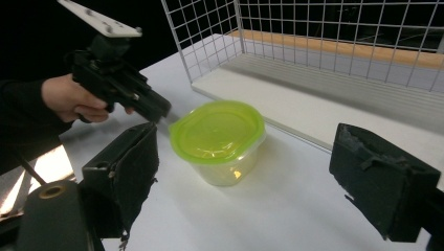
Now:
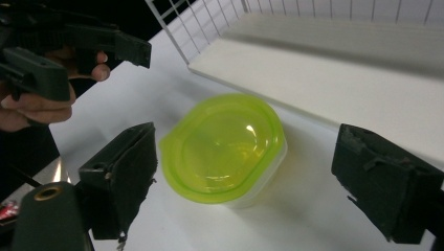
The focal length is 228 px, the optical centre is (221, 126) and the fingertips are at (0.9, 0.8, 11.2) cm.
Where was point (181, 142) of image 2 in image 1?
[187, 128]
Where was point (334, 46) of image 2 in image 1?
[306, 85]
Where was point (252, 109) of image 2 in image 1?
[245, 113]
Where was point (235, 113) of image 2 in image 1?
[231, 114]
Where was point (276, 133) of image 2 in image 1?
[259, 130]
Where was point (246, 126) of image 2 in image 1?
[238, 122]
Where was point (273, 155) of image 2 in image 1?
[255, 141]
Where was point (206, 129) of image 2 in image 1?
[207, 121]
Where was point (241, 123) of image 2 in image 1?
[234, 121]
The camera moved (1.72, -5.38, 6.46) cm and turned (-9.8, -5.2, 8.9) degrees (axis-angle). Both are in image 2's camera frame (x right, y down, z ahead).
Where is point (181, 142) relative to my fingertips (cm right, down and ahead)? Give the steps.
Match in image 1: (187, 128)
Lens distortion: small
With the camera's turn undone = (187, 128) rotated by (9.8, 5.2, -8.9) degrees = (205, 93)
Parallax in y = 93 - 142 = -49 px
Pixels from centre = 93 - 126 = -33 px
Depth = (focal length × move down - pixels from centre × move ahead) / parallax = (228 × (-5.38) - (-33) × 6.46) / (-49) = (-1226.64 - (-213.18)) / (-49) = -1013.46 / (-49) = 20.7 cm
Right of the camera = (x - centre x) × depth / focal length = (181 - 221) × 20.7 / 228 = -3.6 cm
Down from the camera = (y - centre y) × depth / focal length = (142 - 126) × 20.7 / 228 = 1.5 cm
Offset = (right, down, depth) - fingertips = (-3.6, 1.5, 20.7) - (0.9, 0.8, 11.2) = (-4.5, 0.7, 9.5) cm
Between the fingers? no
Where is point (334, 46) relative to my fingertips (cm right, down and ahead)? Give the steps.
Match in image 1: (306, 85)
Lens distortion: small
With the camera's turn undone = (306, 85) rotated by (9.8, 5.2, -8.9) degrees = (324, 25)
Parallax in y = 25 - 46 = -21 px
Pixels from centre = 25 - 126 = -101 px
Depth = (focal length × move down - pixels from centre × move ahead) / parallax = (228 × (-5.38) - (-101) × 6.46) / (-21) = (-1226.64 - (-652.46)) / (-21) = -574.18 / (-21) = 27.3 cm
Right of the camera ≈ 13.7 cm
Down from the camera ≈ -9.6 cm
Offset = (right, down, depth) - fingertips = (13.7, -9.6, 27.3) - (0.9, 0.8, 11.2) = (12.8, -10.4, 16.1) cm
Between the fingers? no
